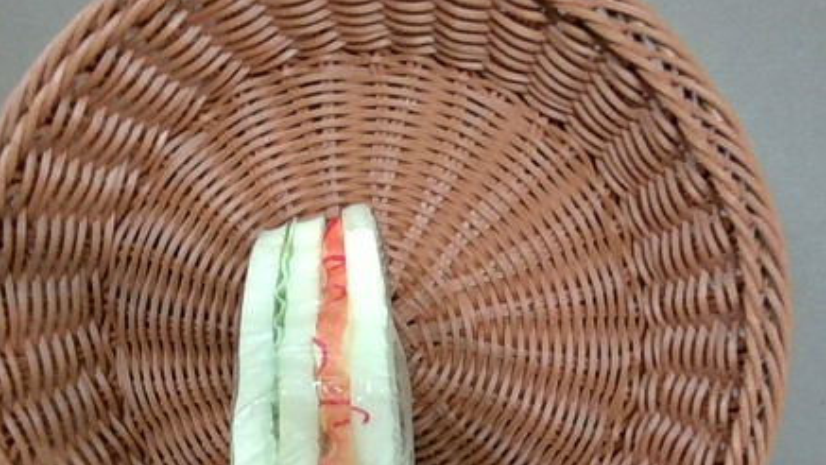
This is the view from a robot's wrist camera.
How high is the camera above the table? Roughly 0.305 m.
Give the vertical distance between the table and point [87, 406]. Roughly 0.022 m.
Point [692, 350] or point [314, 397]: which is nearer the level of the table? Point [692, 350].
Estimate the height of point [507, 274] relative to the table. Roughly 0.017 m.
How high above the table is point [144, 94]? Roughly 0.033 m.
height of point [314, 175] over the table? Roughly 0.017 m.
